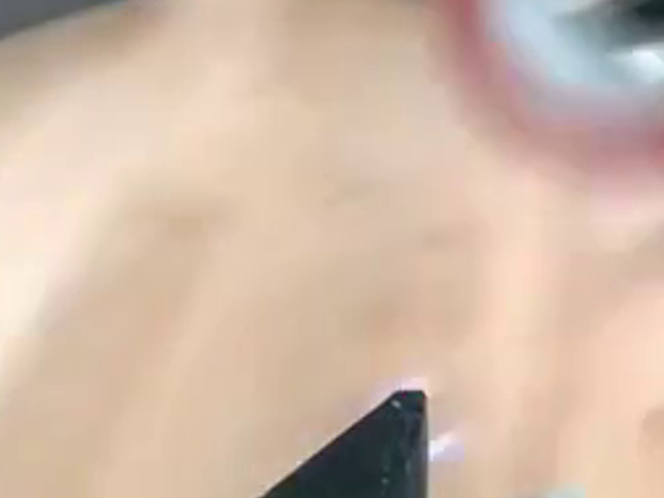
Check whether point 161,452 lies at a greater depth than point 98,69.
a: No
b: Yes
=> a: No
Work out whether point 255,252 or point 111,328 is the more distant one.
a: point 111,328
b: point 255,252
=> b: point 255,252
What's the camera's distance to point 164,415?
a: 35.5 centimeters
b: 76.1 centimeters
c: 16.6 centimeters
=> a: 35.5 centimeters
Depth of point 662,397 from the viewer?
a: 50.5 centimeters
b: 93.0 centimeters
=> a: 50.5 centimeters
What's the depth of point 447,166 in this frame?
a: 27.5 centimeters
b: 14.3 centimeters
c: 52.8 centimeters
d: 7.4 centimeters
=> c: 52.8 centimeters
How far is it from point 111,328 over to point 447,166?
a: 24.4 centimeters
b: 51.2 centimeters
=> a: 24.4 centimeters
